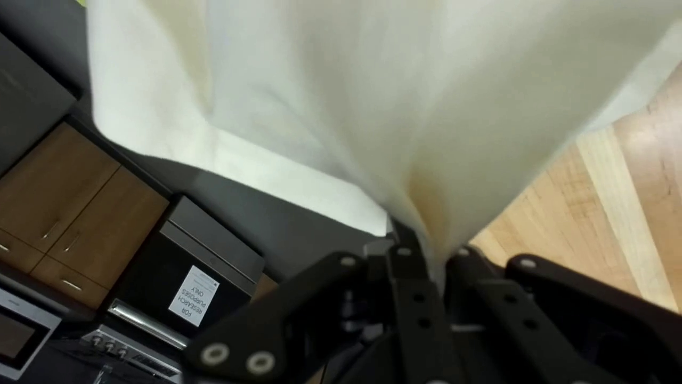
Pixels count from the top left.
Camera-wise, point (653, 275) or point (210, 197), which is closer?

Point (653, 275)

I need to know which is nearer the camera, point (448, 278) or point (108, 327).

Point (448, 278)

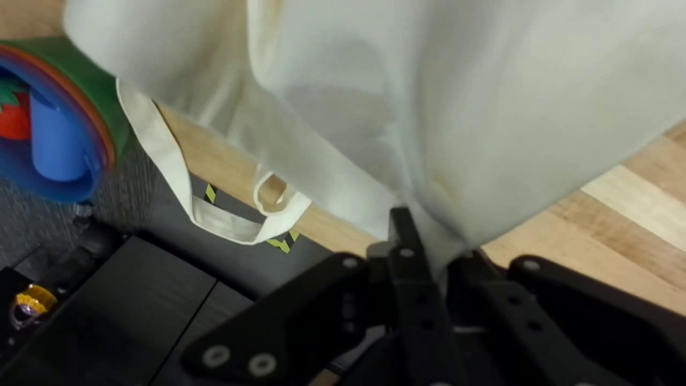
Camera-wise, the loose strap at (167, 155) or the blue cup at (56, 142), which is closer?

The blue cup

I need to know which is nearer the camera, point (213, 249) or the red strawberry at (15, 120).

The red strawberry at (15, 120)

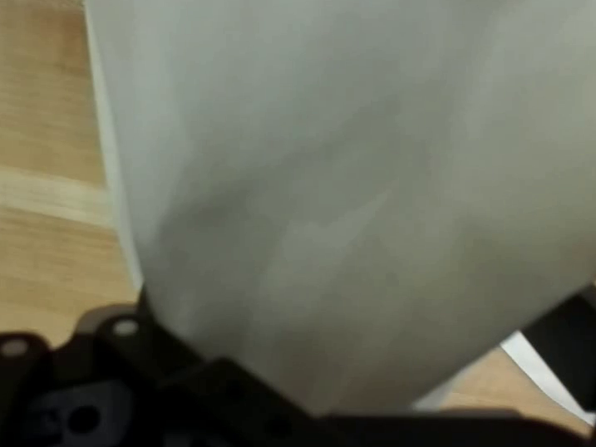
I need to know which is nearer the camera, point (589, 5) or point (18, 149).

Point (589, 5)

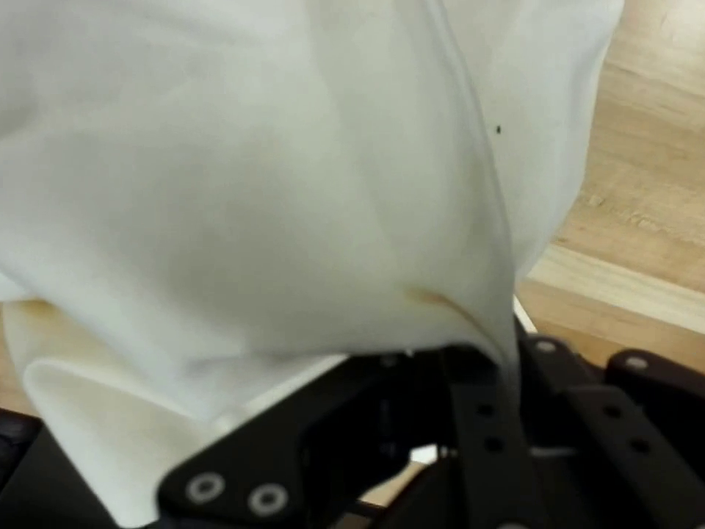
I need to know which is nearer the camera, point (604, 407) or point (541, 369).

Point (604, 407)

